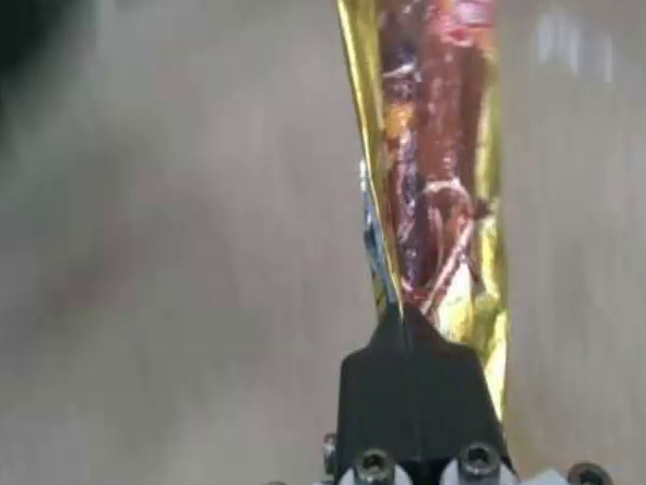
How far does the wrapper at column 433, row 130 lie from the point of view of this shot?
Maybe 166 mm.

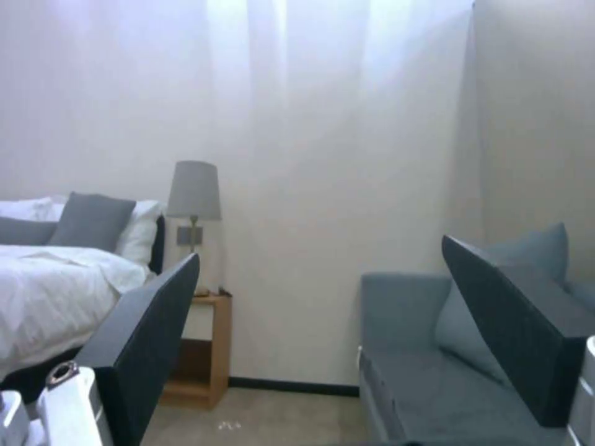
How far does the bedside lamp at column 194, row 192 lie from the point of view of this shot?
Maybe 1738 mm.

